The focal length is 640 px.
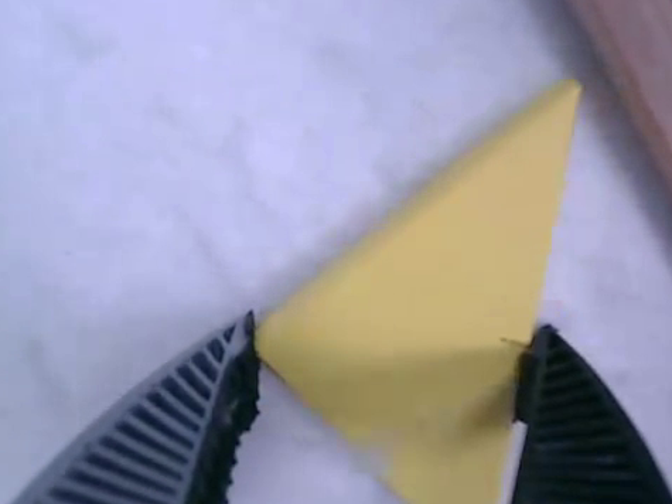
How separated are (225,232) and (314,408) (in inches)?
1.49

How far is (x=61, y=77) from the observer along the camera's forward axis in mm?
104

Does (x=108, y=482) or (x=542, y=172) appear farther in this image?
(x=542, y=172)

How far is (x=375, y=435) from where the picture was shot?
12.6 cm

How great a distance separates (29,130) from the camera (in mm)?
108

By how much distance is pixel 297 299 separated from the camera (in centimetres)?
12.1

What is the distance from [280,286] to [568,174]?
0.184 ft

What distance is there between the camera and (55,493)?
0.08 metres

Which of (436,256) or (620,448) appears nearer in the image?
(620,448)

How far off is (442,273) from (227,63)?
0.05 m

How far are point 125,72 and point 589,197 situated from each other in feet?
0.28

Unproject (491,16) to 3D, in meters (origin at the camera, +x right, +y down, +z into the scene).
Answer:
(0.026, -0.039, 0.106)

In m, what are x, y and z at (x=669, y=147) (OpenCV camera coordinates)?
(0.053, -0.017, 0.104)

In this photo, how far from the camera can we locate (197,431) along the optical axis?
0.10m

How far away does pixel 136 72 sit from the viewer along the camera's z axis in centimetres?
10.4

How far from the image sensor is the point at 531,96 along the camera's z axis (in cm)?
11.1

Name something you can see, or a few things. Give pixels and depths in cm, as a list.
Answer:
- yellow triangle [444,271]: 11.6 cm
